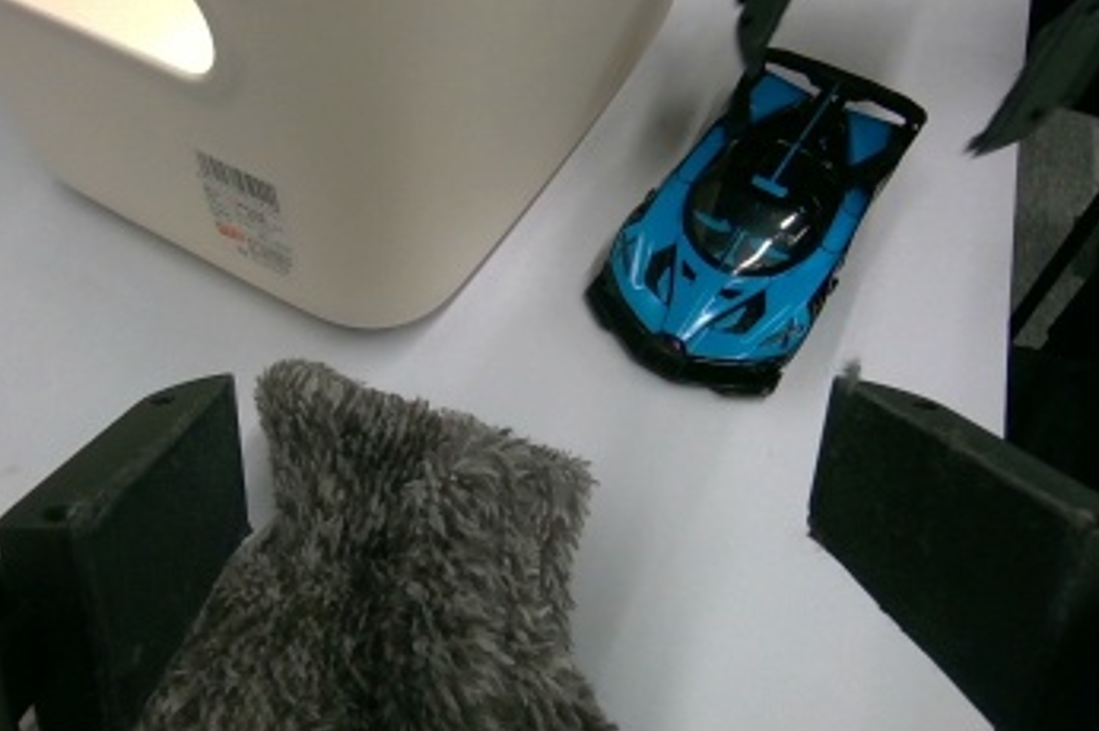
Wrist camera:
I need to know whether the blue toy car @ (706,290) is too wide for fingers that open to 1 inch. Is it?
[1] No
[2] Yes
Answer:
2
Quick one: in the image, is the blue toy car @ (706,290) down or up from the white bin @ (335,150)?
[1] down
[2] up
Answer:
1
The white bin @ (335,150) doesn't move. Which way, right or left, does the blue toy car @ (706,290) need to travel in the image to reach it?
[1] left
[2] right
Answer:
1
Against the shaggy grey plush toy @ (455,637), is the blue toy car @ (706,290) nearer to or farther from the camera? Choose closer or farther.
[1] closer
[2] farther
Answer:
2
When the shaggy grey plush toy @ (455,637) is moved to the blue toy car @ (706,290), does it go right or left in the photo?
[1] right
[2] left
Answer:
1
